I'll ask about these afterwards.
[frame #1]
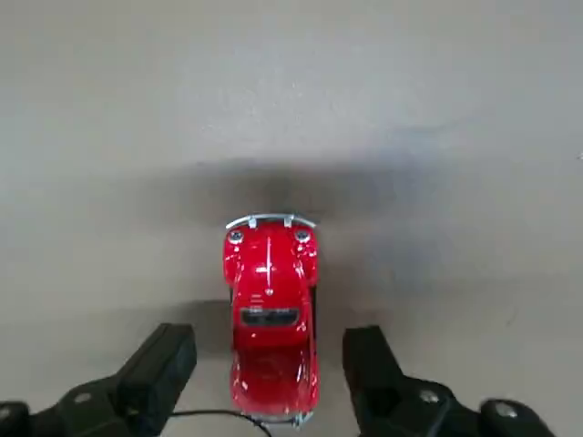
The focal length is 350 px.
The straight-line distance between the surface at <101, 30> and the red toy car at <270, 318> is 14.9 centimeters.
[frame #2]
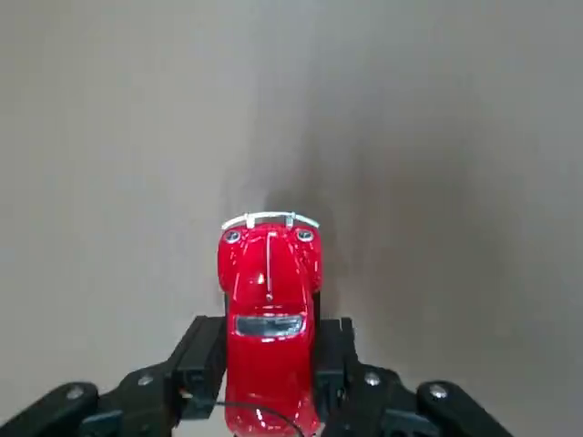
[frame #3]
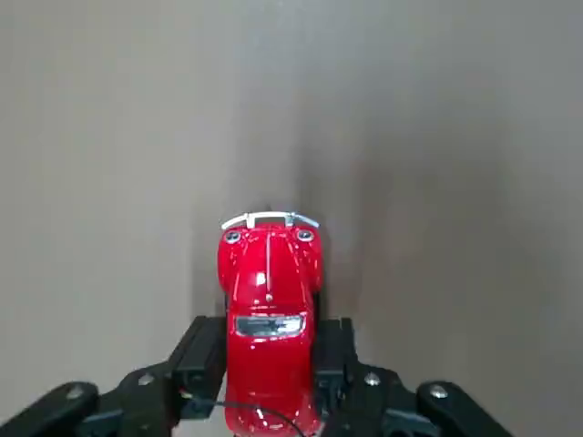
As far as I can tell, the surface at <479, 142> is 16.4 centimeters from the camera.
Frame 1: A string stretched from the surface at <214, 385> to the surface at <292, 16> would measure 18.9 centimeters.
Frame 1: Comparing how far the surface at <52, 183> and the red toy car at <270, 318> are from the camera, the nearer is the red toy car at <270, 318>.
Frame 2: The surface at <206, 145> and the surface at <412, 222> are 13.4 centimeters apart.
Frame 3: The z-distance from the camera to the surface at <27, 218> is 18.8 centimeters.
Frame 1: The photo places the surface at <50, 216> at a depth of 17.4 centimeters.
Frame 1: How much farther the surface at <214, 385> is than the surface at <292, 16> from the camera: 3.4 centimeters.
